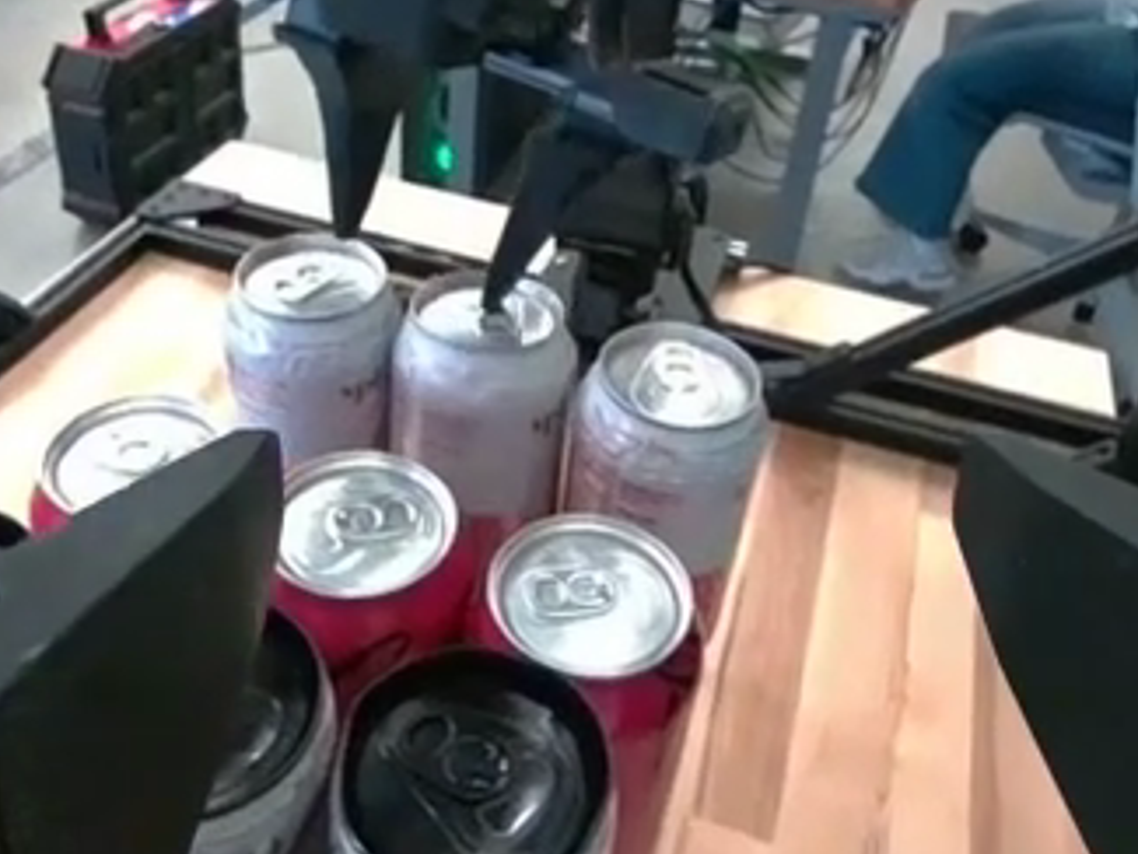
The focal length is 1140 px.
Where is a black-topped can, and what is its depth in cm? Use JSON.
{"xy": [267, 785], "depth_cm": 21.3}
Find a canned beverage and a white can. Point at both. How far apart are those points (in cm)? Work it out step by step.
Canned beverage: pixel (306, 302), depth ≈ 39.7 cm
White can: pixel (488, 362), depth ≈ 38.0 cm
Gap in the image plane ≈ 6.7 cm
Depth gap = 39.7 − 38.0 = 1.7 cm
Distance = √(gap in the image plane² + depth gap²) = √(6.7² + 1.7²) = 6.9 cm
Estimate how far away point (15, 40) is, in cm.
329.5
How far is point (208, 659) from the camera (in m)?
0.09
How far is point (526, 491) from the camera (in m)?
0.40
